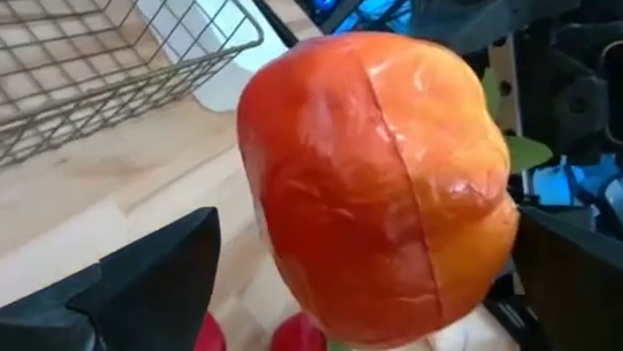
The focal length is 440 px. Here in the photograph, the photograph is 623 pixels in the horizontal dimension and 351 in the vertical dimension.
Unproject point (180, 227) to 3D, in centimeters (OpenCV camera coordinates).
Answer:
(-2.7, 1.1, 9.3)

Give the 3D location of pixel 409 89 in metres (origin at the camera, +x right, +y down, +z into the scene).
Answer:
(0.020, -0.018, 0.090)

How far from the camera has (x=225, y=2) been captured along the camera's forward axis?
432 mm

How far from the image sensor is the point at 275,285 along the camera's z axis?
1.401 ft

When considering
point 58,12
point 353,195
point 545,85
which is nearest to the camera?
point 353,195

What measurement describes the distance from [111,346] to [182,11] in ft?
1.482

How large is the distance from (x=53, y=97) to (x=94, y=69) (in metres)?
0.057

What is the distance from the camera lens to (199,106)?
0.489 meters

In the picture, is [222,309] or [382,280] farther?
[222,309]

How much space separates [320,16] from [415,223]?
7.168ft

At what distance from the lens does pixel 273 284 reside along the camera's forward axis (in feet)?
1.400

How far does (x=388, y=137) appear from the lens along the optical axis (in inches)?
3.34

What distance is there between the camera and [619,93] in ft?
0.556

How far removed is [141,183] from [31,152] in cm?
8.8

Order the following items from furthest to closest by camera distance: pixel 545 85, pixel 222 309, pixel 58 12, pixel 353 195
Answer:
pixel 58 12 > pixel 222 309 > pixel 545 85 > pixel 353 195

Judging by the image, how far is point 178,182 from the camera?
420mm

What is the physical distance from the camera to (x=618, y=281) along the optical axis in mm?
71

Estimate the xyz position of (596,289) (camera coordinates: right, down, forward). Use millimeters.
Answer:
(50, 20, 76)

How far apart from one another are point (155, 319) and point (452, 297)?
0.195ft

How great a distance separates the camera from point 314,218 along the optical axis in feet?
0.298

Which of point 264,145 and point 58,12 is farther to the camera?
point 58,12

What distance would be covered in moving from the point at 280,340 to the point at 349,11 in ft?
5.854

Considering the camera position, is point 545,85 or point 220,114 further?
point 220,114
